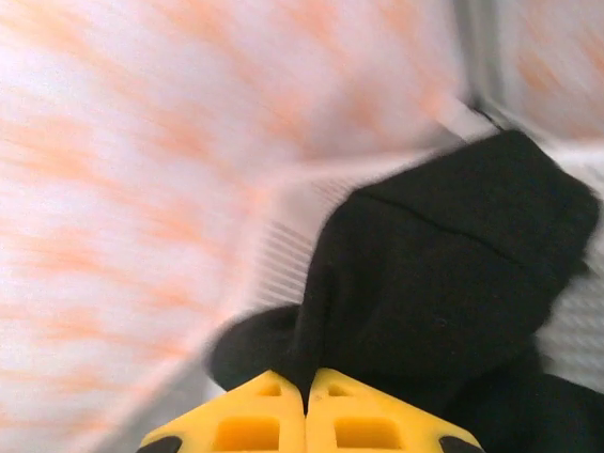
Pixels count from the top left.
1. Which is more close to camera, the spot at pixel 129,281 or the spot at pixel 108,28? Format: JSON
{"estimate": "spot at pixel 108,28"}
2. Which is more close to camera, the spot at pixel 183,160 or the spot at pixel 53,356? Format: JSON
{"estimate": "spot at pixel 183,160"}
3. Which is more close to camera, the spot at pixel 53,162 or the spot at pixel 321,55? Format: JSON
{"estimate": "spot at pixel 53,162"}
